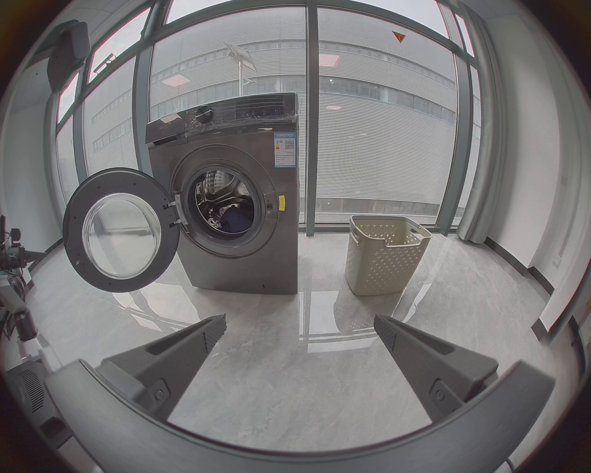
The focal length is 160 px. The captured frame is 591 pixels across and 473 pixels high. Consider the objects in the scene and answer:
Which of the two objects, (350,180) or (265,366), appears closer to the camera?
(265,366)

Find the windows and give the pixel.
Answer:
[381,122]

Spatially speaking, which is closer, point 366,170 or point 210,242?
point 210,242

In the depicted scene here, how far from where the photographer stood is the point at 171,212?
0.513 meters

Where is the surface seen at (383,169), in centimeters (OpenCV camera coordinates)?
(72.6, -54.7, 116.6)

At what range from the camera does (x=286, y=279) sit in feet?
2.332

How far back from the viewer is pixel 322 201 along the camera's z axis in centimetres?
130.8

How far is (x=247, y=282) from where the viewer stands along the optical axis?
0.728m

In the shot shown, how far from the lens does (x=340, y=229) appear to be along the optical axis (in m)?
1.404

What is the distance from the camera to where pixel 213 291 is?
776 mm

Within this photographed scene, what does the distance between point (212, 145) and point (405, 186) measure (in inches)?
59.12

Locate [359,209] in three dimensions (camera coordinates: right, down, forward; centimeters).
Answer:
(56.2, -22.8, 136.0)

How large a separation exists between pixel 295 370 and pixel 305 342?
12.2 centimetres

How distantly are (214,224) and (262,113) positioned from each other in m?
0.473

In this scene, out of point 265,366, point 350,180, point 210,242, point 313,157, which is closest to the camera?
point 265,366

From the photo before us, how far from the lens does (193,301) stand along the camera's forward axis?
0.699m

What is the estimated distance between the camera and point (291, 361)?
19.19 inches

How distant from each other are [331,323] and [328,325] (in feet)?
0.057
